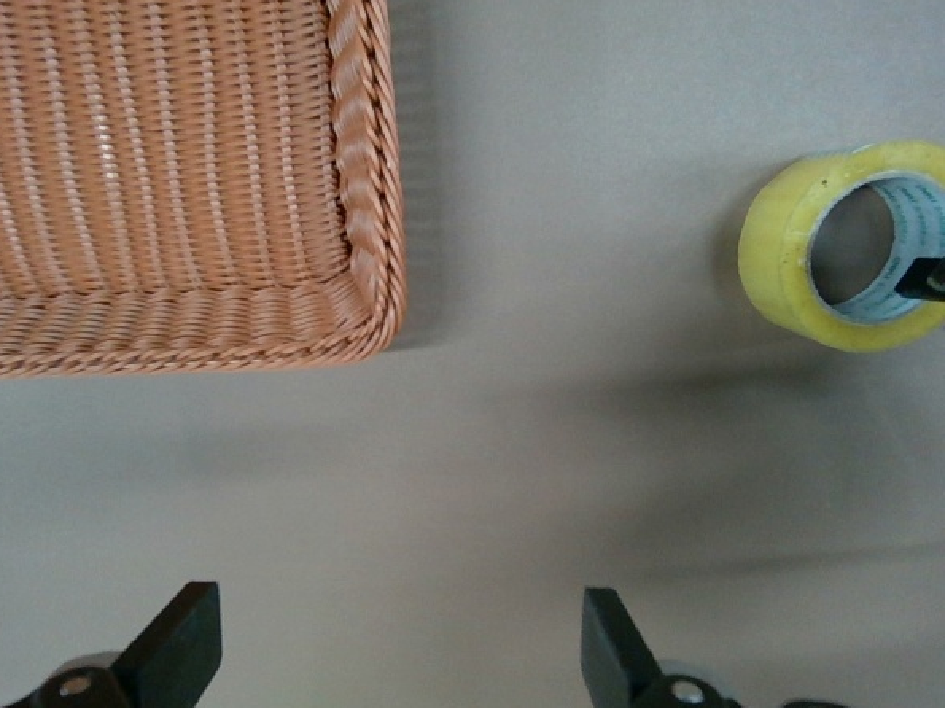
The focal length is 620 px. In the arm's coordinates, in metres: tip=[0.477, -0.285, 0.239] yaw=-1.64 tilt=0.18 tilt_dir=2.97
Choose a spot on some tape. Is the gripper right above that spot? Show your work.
Tape: pixel (878, 320)
Going straight down, the gripper lands at: (431, 385)
Error right in the image ≈ 0.255 m
Error up in the image ≈ 0.045 m
Image right, in the arm's axes = (cos(yaw), sin(yaw)) = (cos(-1.64), sin(-1.64)) = (-0.069, -0.998)
Image up, in the arm's axes = (-sin(yaw), cos(yaw)) = (0.998, -0.069)
Move = error right * image right + error up * image up = 0.255 * (-0.069, -0.998) + 0.045 * (0.998, -0.069) = (0.027, -0.258) m
Goal = tip + move = (0.477, -0.285) + (0.027, -0.258) = (0.504, -0.543) m
Length of the move = sqrt(0.027^2 + (-0.258)^2) = 0.259 m
Lined up (within 0.02 m)? 0.259 >= 0.02, so no
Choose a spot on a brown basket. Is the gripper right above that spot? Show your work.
Brown basket: pixel (166, 185)
Going straight down, the gripper lands at: (431, 385)
Error right in the image ≈ -0.152 m
Error up in the image ≈ 0.126 m
Image right, in the arm's axes = (cos(yaw), sin(yaw)) = (cos(-1.64), sin(-1.64)) = (-0.069, -0.998)
Image up, in the arm's axes = (-sin(yaw), cos(yaw)) = (0.998, -0.069)
Move = error right * image right + error up * image up = -0.152 * (-0.069, -0.998) + 0.126 * (0.998, -0.069) = (0.136, 0.143) m
Goal = tip + move = (0.477, -0.285) + (0.136, 0.143) = (0.613, -0.142) m
Length of the move = sqrt(0.136^2 + 0.143^2) = 0.197 m
Lined up (within 0.02 m)? 0.197 >= 0.02, so no
